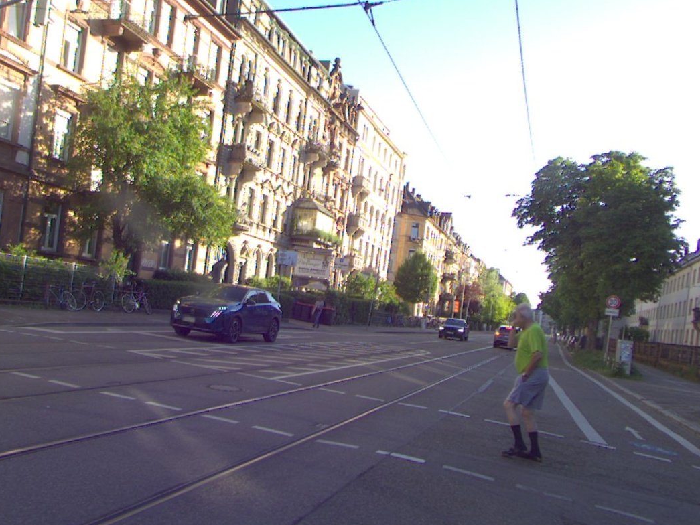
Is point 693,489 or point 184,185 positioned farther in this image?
point 184,185

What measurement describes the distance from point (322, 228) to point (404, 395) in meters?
39.5

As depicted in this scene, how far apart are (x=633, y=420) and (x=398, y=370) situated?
615 cm

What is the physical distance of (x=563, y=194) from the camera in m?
43.1

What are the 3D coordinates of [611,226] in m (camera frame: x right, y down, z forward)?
(12.79, -1.67, 34.24)

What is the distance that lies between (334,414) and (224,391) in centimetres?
184

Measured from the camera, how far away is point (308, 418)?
28.6 feet

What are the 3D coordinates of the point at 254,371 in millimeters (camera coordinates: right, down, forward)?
(-1989, 2188, 13475)

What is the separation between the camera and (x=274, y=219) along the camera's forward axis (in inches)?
1901

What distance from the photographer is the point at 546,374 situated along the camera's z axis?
7863mm

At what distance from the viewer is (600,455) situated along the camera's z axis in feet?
31.0

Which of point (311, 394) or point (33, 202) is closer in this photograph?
point (311, 394)

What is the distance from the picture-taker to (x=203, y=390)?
991 cm

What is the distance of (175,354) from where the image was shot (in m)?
14.4

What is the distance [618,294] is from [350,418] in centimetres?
2888

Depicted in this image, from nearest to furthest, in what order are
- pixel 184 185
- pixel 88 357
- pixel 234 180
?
pixel 88 357
pixel 184 185
pixel 234 180

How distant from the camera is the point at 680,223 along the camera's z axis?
3492 cm

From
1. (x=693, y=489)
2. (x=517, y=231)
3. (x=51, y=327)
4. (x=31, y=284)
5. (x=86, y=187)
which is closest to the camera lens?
(x=693, y=489)

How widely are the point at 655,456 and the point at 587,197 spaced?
108 ft

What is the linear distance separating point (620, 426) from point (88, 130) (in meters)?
20.6

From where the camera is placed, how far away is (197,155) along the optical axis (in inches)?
1048

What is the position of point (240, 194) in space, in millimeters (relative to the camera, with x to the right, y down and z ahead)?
(-7105, -4178, 42050)

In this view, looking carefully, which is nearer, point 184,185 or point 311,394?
point 311,394
